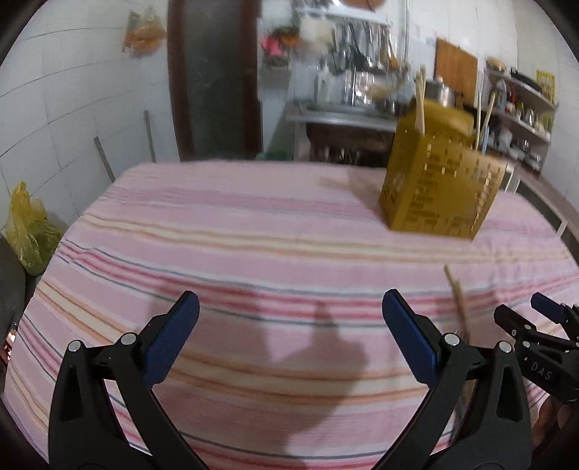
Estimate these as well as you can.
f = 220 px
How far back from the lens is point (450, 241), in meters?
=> 0.247 m
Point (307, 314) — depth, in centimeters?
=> 17.3 cm
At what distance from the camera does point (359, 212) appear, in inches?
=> 11.2 in
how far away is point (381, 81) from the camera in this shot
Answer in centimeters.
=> 111.4 cm
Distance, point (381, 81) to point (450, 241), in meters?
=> 1.352 m
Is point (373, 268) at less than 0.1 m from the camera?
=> no
